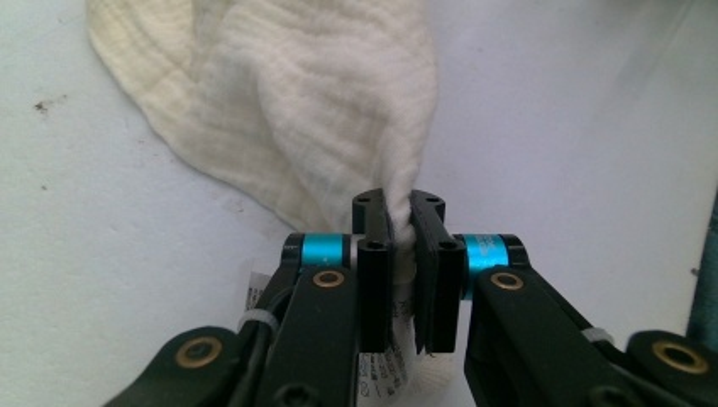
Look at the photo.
**Question:** When you look at this picture and think about how far things are from the camera, which would you say is nearer, the point at (226, 117) or the point at (564, 87)?
**Answer:** Should be the point at (226, 117).

**Question:** Tell me: the point at (214, 144) or the point at (459, 61), which is nearer the camera?
**Answer:** Going with the point at (214, 144).

**Question:** Give the depth of the point at (109, 150) relative to the camera. Measure in centimetres.
**Answer:** Around 15.1 centimeters.

**Question:** Please identify which of the point at (510, 36) and the point at (463, 187) is nearest the camera.
**Answer:** The point at (463, 187) is closest.

**Question:** In the actual world, the point at (109, 150) is how far from the point at (459, 61) (centimetres)?
**Answer:** It comes to 16.7 centimeters.

**Question:** Please give distance of the point at (510, 36) from the point at (463, 187). Measure in centimetres.
**Answer:** They're about 10.4 centimeters apart.

**Question:** How far apart are the point at (226, 117) and the point at (214, 144) in real space, point to point (centimetres)?
**Answer:** About 1.2 centimeters.

